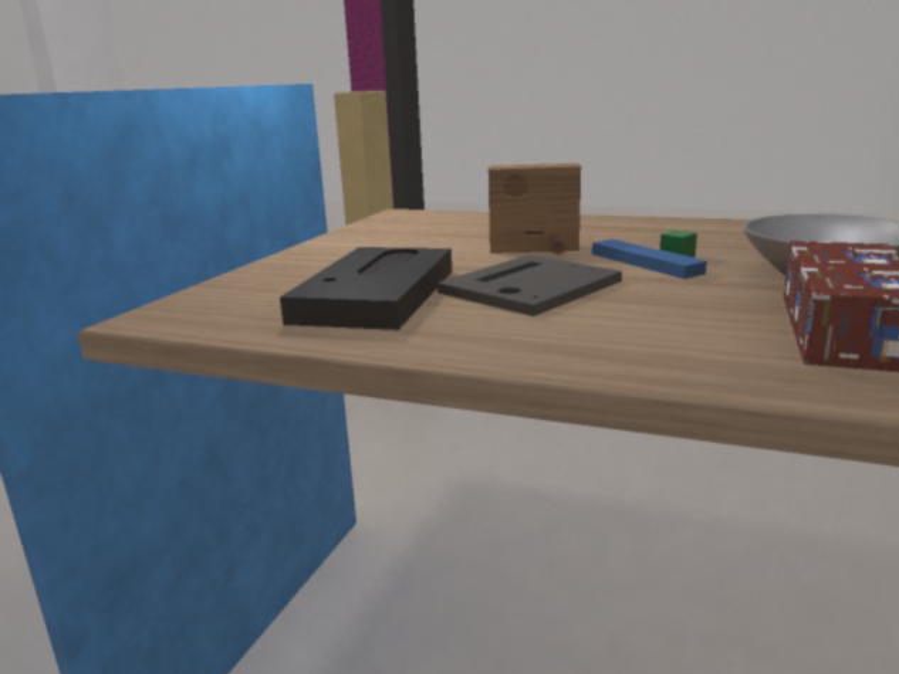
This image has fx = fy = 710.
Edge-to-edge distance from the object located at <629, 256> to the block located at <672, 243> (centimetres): 1.4 centimeters
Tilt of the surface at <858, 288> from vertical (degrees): 89°
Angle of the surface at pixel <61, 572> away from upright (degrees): 0°
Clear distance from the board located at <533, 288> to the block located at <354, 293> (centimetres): 0.5 centimeters
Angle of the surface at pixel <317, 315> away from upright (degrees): 0°
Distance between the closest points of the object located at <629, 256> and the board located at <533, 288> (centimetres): 5.7 centimeters
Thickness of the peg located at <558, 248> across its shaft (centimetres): 1.6 centimeters
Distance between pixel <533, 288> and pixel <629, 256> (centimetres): 17.8 centimeters
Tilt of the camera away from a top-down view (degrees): 70°
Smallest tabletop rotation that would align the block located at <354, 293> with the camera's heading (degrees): 15°
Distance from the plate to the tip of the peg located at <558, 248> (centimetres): 4.9 centimeters
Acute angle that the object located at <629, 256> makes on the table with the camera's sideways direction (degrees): 60°
